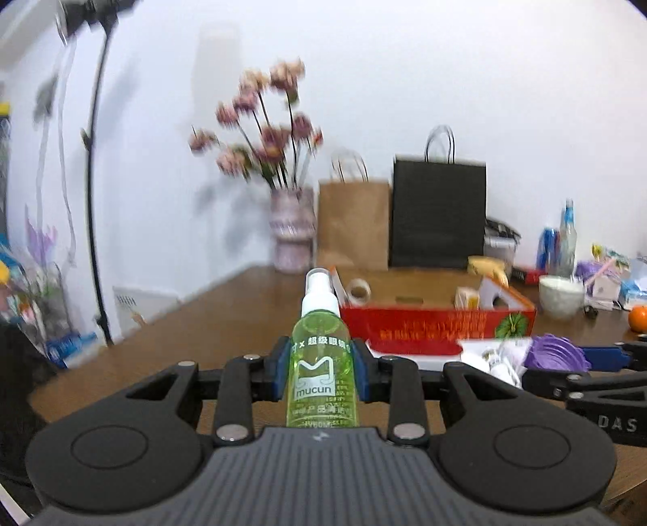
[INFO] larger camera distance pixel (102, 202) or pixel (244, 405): Pixel (102, 202)
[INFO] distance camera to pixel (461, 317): 15 inches
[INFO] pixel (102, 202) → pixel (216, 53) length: 32 inches
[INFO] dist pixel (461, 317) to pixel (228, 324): 15 inches
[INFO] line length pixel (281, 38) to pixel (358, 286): 34 inches
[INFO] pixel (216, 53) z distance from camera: 33 inches
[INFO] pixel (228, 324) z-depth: 20 inches
